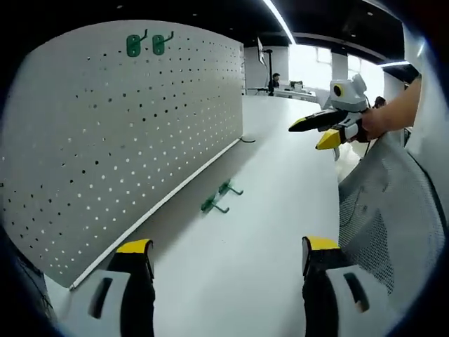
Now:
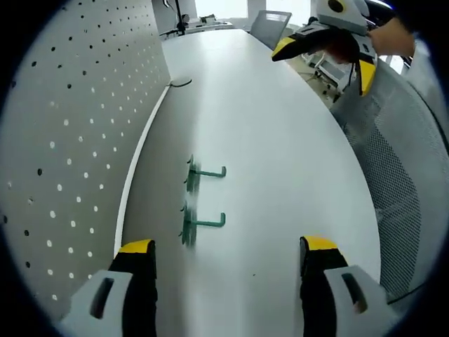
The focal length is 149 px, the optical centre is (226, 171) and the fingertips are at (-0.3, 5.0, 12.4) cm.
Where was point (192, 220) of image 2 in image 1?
[213, 203]
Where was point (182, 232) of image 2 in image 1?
[205, 203]
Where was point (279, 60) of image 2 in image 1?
[294, 131]
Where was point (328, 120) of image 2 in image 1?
[331, 190]
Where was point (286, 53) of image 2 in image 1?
[299, 127]
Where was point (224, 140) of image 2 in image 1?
[252, 179]
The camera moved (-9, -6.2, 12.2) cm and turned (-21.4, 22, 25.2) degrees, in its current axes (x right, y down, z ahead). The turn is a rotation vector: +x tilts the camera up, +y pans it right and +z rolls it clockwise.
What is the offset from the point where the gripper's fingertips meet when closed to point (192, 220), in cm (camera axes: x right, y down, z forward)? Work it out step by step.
Match in image 1: (213, 203)
Lens distortion: small
With the camera's turn undone = (213, 203) rotated by (21.4, -22, -25.2) degrees = (157, 164)
Shift in y = 164 - 220 = -56 px
Pixels from centre = 164 - 171 = -7 px
Depth = (focal length * move down - pixels from centre * move ahead) / shift = (149 * (-6.2) - (-7) * 12.2) / (-56) = (-923.8 - (-85.4)) / (-56) = -838.4 / (-56) = 15.0 cm
Right of the camera ~ -3.6 cm
Down from the camera ~ 5.3 cm
Offset = (right, down, depth) - fingertips = (-3.6, 5.3, 15.0) - (-0.3, 5.0, 12.4) = (-3.3, 0.3, 2.6) cm
If I closed now, would that point be between the fingertips? no
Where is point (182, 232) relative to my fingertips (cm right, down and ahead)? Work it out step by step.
Match in image 1: (205, 203)
Lens distortion: small
With the camera's turn undone = (205, 203) rotated by (21.4, -22, -25.2) degrees = (148, 168)
Shift in y = 168 - 232 = -64 px
Pixels from centre = 168 - 171 = -3 px
Depth = (focal length * move down - pixels from centre * move ahead) / shift = (149 * (-6.2) - (-3) * 12.2) / (-64) = (-923.8 - (-36.6)) / (-64) = -887.2 / (-64) = 13.9 cm
Right of the camera ~ -4.5 cm
Down from the camera ~ 6.2 cm
Offset = (right, down, depth) - fingertips = (-4.5, 6.2, 13.9) - (-0.3, 5.0, 12.4) = (-4.2, 1.2, 1.5) cm
If I closed now, would that point be between the fingertips? maybe
